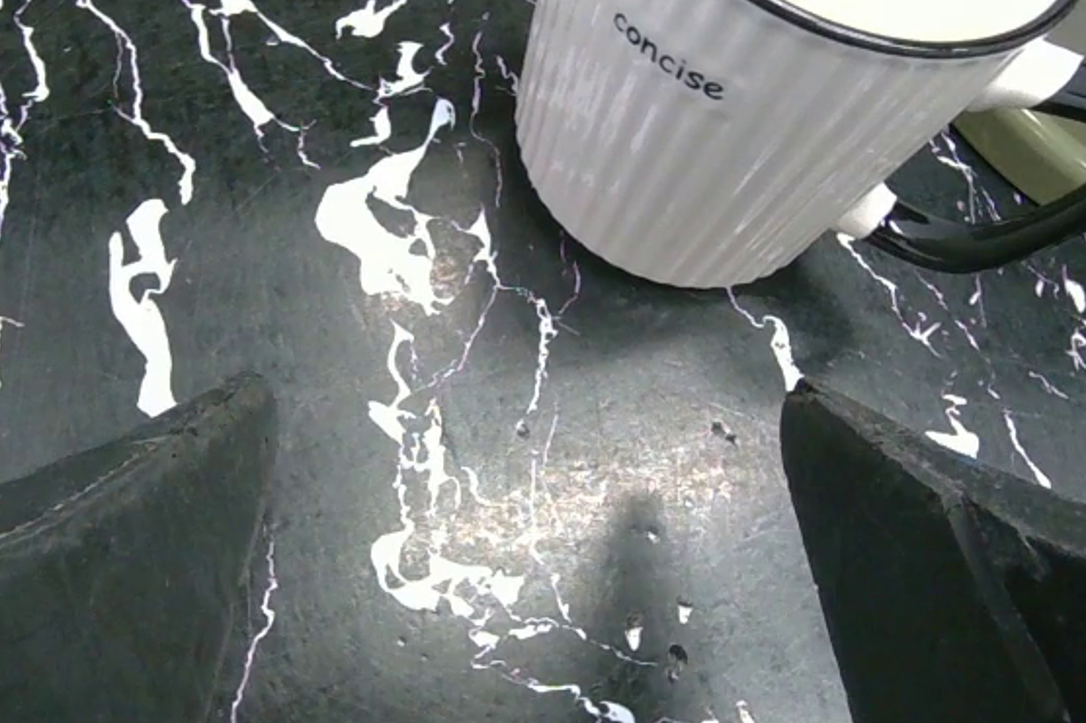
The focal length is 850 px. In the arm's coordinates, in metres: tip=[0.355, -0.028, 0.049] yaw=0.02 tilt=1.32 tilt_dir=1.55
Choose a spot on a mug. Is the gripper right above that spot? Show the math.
Mug: pixel (786, 69)
Going straight down, the gripper lands at: (497, 445)
Offset right in the picture ≈ 0.031 m
Offset up in the picture ≈ 0.037 m
Picture right, in the arm's axes = (cos(yaw), sin(yaw)) = (cos(0.02), sin(0.02)) = (1.000, 0.020)
Picture up, in the arm's axes = (-sin(yaw), cos(yaw)) = (-0.020, 1.000)
Move = offset right × picture right + offset up × picture up = 0.031 × (1.000, 0.020) + 0.037 × (-0.020, 1.000) = (0.030, 0.038) m
New position = tip + move = (0.355, -0.028) + (0.030, 0.038) = (0.385, 0.010) m
Distance to move = √(0.030² + 0.038²) = 0.048 m
Lined up (within 0.02 m)? 0.048 ≥ 0.02, so no
